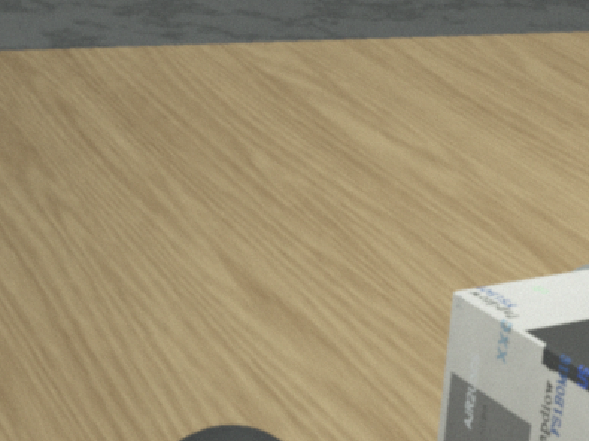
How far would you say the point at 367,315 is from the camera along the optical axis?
3.340 feet

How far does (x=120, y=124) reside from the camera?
1339 mm

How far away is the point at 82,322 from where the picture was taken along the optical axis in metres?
0.979

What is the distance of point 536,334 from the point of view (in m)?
0.526

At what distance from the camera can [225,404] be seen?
89.4 cm

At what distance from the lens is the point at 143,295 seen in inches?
40.25
